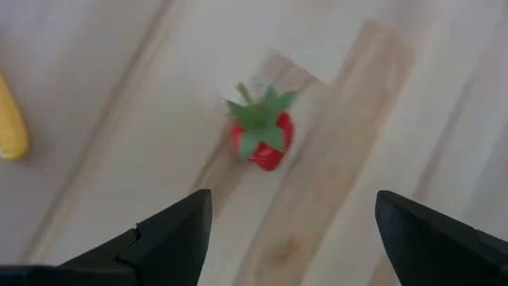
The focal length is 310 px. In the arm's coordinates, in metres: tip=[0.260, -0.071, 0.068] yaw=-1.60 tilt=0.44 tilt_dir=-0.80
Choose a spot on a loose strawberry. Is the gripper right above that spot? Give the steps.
Loose strawberry: pixel (262, 132)
Spot straight below the gripper: (249, 179)
Gap right in the image ≈ -0.002 m
Gap up in the image ≈ 0.026 m
Image right, in the arm's axes = (cos(yaw), sin(yaw)) = (cos(-1.60), sin(-1.60)) = (-0.029, -1.000)
Image up, in the arm's axes = (-sin(yaw), cos(yaw)) = (1.000, -0.029)
Move = gap right × image right + gap up × image up = -0.002 × (-0.029, -1.000) + 0.026 × (1.000, -0.029) = (0.026, 0.001) m
Target = tip + move = (0.260, -0.071) + (0.026, 0.001) = (0.286, -0.070) m
Distance to move = √(0.026² + 0.001²) = 0.026 m
Lined up (within 0.02 m)? 0.026 ≥ 0.02, so no
